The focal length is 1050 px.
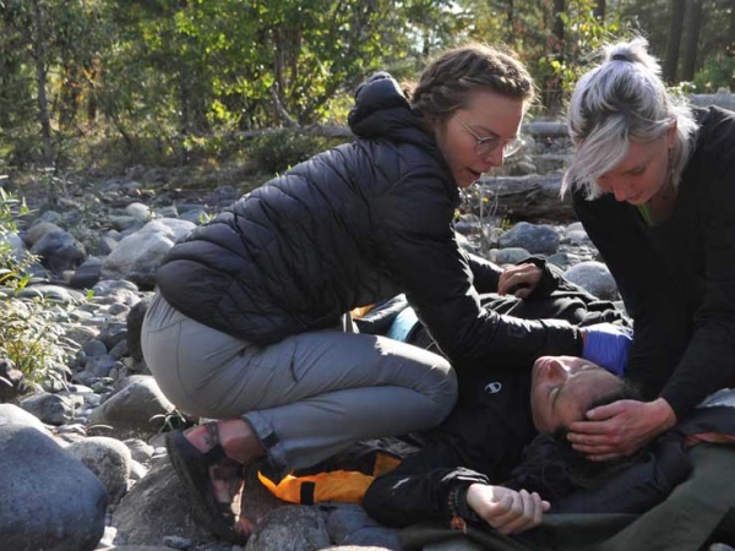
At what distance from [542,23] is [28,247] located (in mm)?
15255

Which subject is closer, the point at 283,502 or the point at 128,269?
the point at 283,502

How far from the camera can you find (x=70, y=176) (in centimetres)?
1515

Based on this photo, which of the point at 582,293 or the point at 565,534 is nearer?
the point at 565,534

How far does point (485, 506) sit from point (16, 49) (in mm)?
12193

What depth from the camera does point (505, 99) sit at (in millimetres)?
3649

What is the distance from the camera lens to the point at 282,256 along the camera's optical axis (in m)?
3.65

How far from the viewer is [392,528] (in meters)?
3.42

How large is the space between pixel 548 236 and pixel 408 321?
4.41 m

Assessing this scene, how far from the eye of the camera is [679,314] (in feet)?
12.4

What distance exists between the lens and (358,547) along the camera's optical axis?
9.35 ft

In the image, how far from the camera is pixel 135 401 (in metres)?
4.75

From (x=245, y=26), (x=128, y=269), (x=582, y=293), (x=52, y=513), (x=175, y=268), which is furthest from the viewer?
(x=245, y=26)

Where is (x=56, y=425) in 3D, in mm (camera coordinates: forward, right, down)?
(4994, -1473, 712)

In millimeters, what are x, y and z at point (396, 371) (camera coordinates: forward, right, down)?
(3715, 102, 339)

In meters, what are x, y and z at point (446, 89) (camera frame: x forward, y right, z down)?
(3.66, 0.27, -0.64)

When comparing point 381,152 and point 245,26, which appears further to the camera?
point 245,26

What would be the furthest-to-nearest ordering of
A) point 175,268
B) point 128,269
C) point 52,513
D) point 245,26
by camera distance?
point 245,26 > point 128,269 > point 175,268 > point 52,513

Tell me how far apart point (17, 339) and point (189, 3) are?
11.0m

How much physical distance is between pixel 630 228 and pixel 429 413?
1.00 m

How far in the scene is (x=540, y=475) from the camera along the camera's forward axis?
3.36 m

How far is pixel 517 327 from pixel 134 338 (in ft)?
9.49

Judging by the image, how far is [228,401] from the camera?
3.66 m
